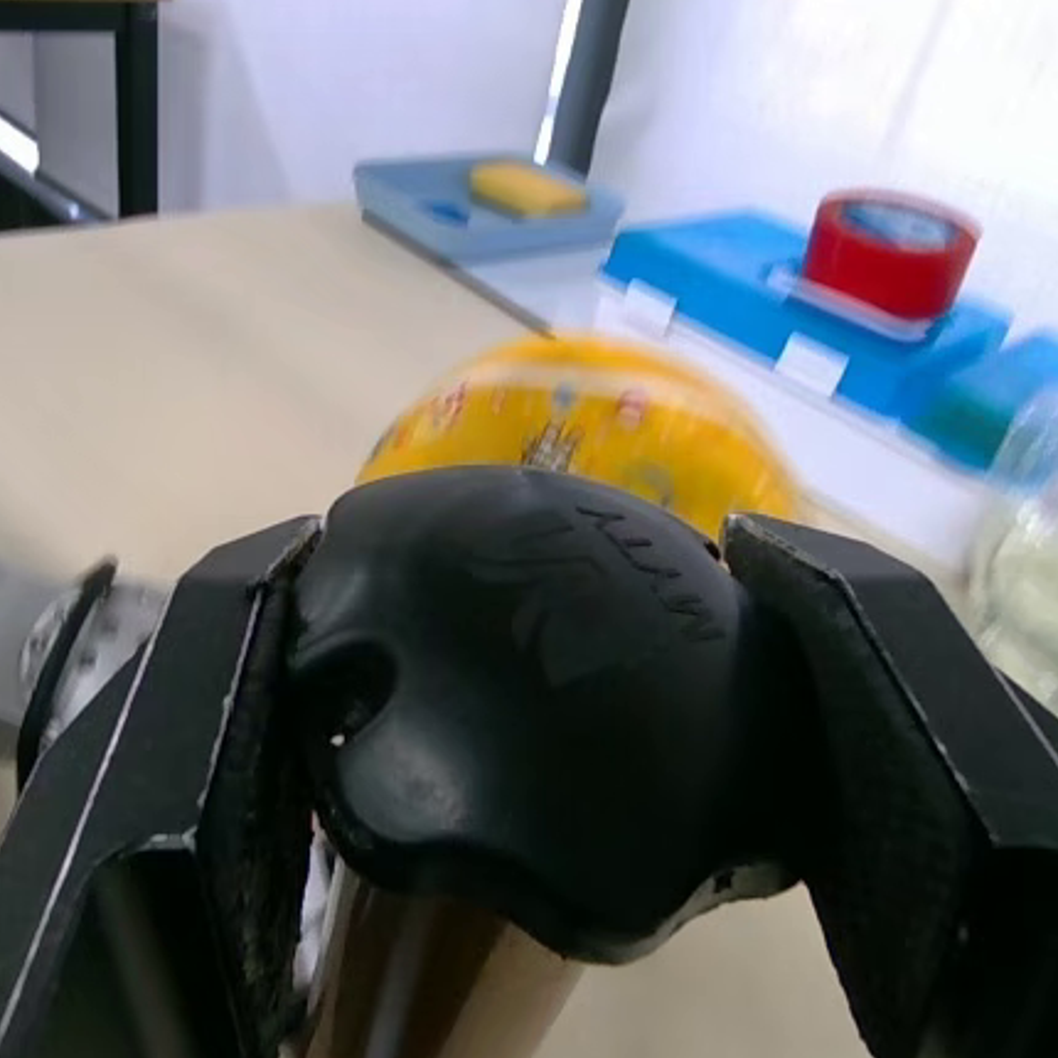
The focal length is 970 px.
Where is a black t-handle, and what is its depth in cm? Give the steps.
Position in the image: (517, 655)
Endpoints: (302, 732), (793, 698)
Span in pixels = sqrt((793 - 302)^2 + (732 - 698)^2) = 492 px
True span ≈ 3.8 cm
Distance from the camera = focal length * true span / span in pixels = 970 * 3.8 / 492 = 7.5 cm
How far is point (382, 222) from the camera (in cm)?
82.6
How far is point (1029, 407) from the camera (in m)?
0.47
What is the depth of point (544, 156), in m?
1.05
